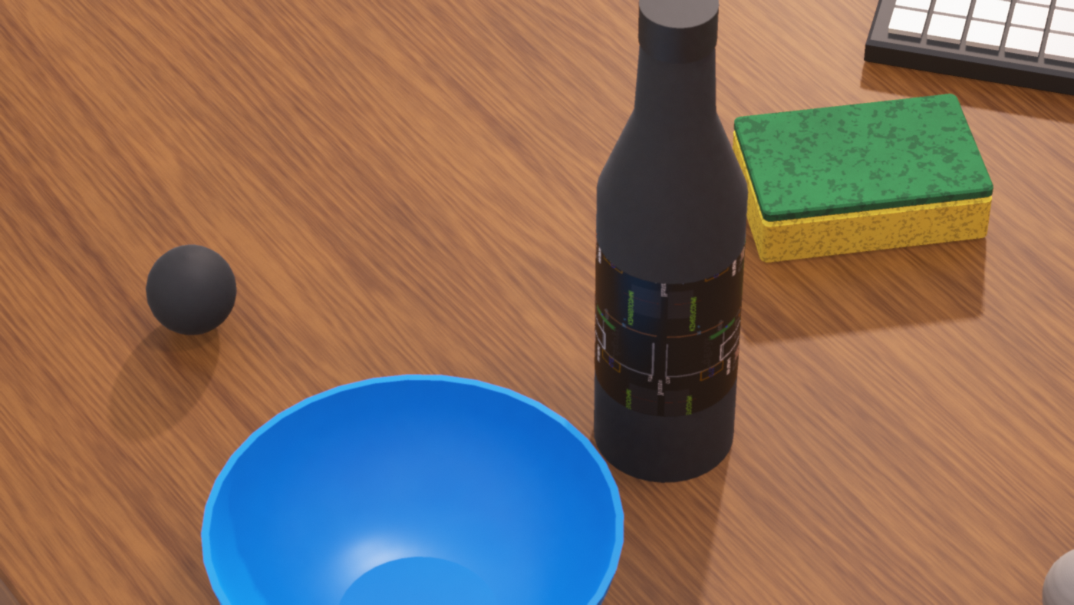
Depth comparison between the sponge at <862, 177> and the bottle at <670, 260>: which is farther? The sponge lies farther out.
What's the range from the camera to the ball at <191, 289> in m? The ball at <191, 289> sits about 1.28 metres away.
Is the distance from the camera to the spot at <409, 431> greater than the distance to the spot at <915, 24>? No
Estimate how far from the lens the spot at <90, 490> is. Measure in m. 1.24 metres, roughly.
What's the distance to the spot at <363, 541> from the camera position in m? Looks like 1.21 metres.
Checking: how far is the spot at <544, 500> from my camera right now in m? Looks like 1.19 metres.
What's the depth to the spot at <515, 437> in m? I'd say 1.20 metres.
